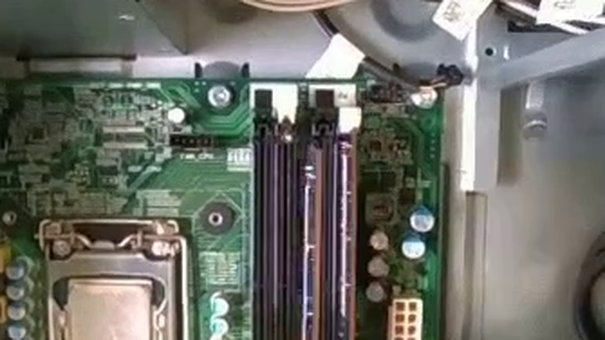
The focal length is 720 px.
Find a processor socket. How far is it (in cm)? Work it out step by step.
Position in the image: (120, 272)
Edge pixels: (50, 313), (183, 308)
Apparent size = sqrt((183 - 50)^2 + (313 - 308)^2) = 133 px
Real size: about 4.8 cm
Distance from the camera = focal length * real size / apparent size = 720 * 4.8 / 133 = 26.0 cm
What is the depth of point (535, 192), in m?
0.271
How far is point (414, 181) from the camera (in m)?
0.255
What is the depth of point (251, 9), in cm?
25.8
